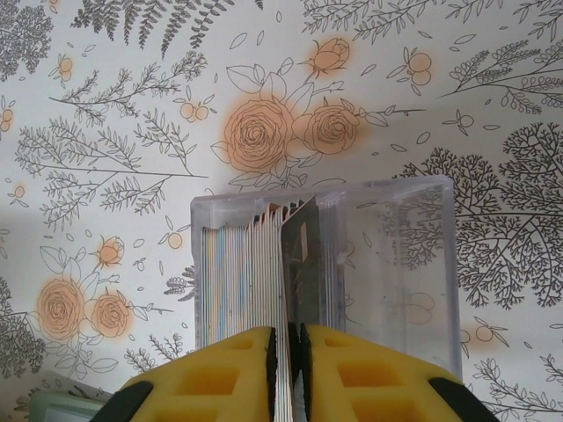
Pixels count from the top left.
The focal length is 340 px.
The point at (494, 395) and the point at (271, 77): which of them is farther from the lens?
(A) the point at (494, 395) (B) the point at (271, 77)
B
What's the 3D distance the point at (317, 83) to the point at (172, 79)?
(A) 41.3 centimeters (B) 88.4 centimeters (C) 19.3 centimeters (D) 9.0 centimeters
D
Work out how far the point at (317, 83) is from the camera's viewpoint.
(A) 18.2 centimeters (B) 36.6 centimeters (C) 9.0 centimeters
A
